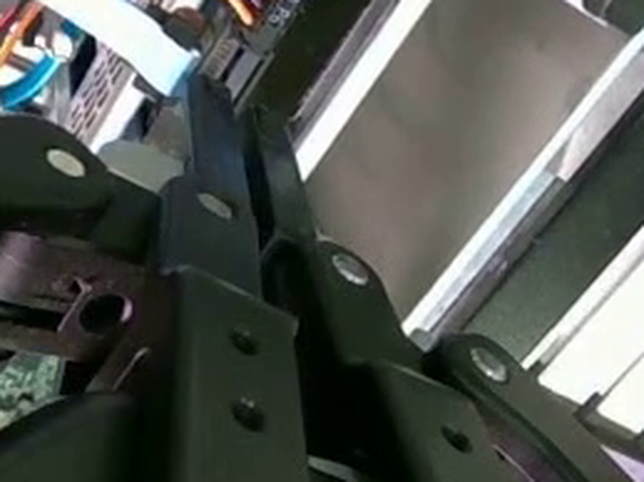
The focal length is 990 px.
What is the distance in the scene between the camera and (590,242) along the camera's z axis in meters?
0.218

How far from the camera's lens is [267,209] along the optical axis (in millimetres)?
136

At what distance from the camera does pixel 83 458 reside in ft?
0.262

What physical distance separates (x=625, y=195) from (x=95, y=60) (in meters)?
0.137

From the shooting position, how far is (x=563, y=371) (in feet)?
1.579

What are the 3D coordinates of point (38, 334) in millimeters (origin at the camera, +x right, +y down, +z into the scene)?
(-33, 11, 110)

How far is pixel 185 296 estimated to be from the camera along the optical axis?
96mm

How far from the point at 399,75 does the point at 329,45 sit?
0.129 m

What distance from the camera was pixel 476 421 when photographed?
10.4 centimetres

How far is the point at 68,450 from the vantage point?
8.0 cm

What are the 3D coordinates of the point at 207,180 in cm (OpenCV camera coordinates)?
(-1.5, -0.8, 12.8)

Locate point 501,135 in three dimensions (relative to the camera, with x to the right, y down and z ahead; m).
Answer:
(0.045, -0.027, 0.264)

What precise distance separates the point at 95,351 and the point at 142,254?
1.2 cm

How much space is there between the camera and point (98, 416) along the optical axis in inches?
3.34

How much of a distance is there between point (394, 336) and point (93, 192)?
0.040 metres

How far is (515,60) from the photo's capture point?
0.885ft
